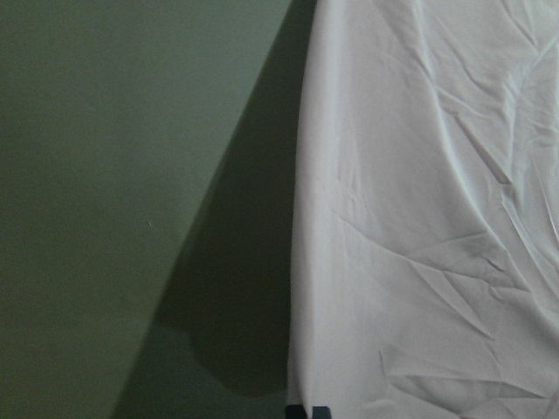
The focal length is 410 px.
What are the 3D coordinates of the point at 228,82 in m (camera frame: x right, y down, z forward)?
(-0.028, -0.069, 0.217)

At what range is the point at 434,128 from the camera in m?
0.278

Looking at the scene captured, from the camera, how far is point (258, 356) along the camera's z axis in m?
0.220

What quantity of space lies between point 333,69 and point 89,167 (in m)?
0.149

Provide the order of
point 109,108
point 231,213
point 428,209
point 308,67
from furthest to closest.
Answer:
point 428,209, point 308,67, point 231,213, point 109,108

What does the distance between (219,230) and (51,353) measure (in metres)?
0.093

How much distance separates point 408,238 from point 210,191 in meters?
0.135

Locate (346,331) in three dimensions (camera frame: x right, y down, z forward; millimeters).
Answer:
(39, 71, 242)

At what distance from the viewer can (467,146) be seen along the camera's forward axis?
0.297 m

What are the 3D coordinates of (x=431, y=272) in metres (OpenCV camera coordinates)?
(0.103, 0.041, 0.276)

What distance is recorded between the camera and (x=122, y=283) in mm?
191

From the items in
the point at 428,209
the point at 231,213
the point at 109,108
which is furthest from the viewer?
the point at 428,209

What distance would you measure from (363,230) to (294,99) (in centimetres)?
8.8

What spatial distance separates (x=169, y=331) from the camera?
200mm

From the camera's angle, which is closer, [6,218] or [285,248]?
[6,218]

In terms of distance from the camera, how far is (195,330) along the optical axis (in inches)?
8.08

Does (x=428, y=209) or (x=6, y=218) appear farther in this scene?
(x=428, y=209)

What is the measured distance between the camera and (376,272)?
10.04 inches

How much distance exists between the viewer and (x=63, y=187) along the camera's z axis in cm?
18.1

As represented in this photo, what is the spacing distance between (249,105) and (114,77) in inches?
2.70

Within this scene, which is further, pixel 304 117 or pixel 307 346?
pixel 304 117

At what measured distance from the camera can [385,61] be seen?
0.862ft

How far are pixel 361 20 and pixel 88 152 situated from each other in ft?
0.594
